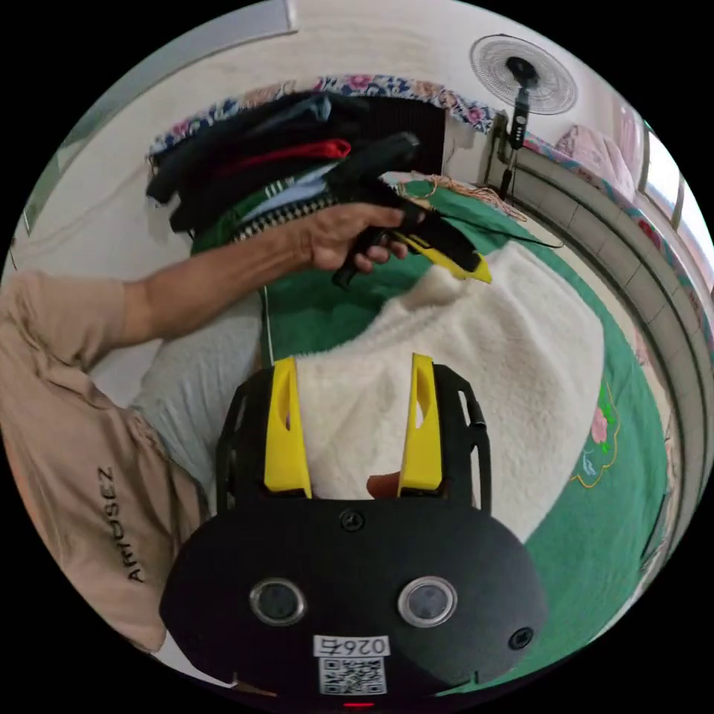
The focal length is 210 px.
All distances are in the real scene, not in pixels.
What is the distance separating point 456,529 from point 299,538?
0.133 feet

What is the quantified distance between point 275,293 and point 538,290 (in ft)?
1.71

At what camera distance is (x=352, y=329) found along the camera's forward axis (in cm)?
32.6

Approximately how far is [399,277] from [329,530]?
401mm

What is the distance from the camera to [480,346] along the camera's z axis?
0.27 m

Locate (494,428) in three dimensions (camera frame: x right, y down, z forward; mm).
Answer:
(163, 78, 211)

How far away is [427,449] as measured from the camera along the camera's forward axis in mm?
69

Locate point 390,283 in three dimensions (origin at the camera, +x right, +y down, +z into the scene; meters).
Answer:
(0.061, -0.147, 0.371)

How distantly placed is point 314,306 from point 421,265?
0.756ft

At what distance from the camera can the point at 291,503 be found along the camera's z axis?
1.91 inches

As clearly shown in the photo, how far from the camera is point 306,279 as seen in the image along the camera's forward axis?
0.39m

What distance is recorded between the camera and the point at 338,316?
13.45 inches

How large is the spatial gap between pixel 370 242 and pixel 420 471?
0.869 ft

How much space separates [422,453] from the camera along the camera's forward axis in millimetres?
68

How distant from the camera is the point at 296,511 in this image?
4.6 centimetres

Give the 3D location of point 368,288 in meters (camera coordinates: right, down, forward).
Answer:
(0.020, -0.136, 0.369)

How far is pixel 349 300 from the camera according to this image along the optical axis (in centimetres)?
35.7
